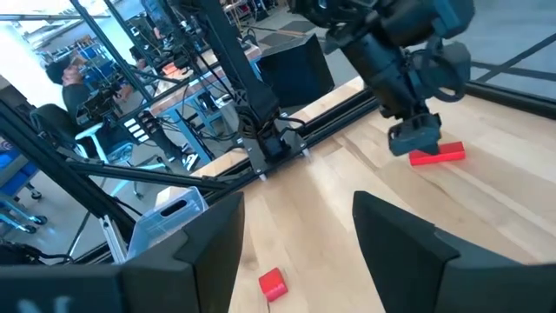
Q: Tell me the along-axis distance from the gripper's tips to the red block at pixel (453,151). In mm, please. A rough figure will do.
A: 301 mm.
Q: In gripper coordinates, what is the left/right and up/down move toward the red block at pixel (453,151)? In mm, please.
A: Right: 254 mm / down: 89 mm.
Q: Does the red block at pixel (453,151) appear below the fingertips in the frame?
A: No.
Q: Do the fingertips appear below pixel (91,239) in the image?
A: No.
